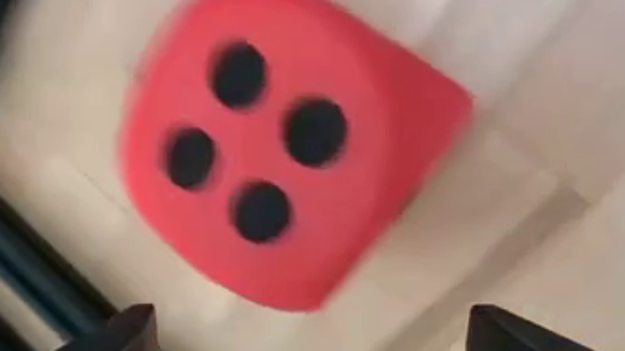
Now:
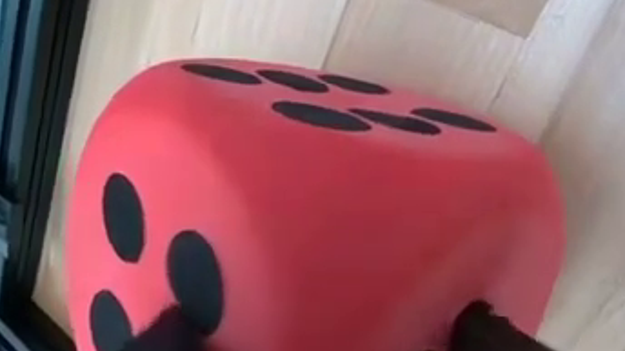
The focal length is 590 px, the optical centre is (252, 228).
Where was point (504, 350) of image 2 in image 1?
on the gripper
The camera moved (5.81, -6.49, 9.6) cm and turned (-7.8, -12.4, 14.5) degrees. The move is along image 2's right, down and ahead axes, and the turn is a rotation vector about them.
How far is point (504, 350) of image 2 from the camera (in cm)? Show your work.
In image 1: it moves with the camera, so can't triangulate
Depth ≈ 8.5 cm
